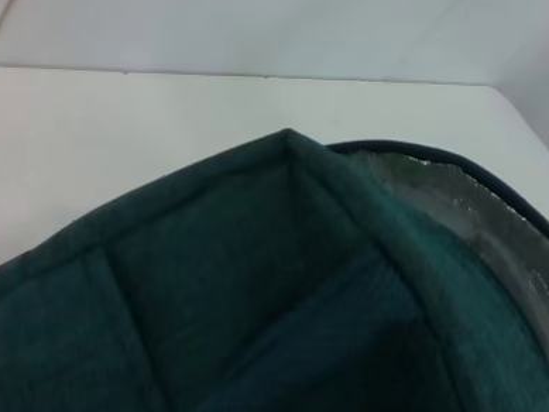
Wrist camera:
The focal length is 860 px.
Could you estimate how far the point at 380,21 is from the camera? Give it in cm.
64.7 cm
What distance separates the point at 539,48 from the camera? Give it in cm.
85.9 cm
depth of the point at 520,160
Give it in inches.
32.9 in
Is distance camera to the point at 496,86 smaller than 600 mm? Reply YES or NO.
NO
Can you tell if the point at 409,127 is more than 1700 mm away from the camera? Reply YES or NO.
NO
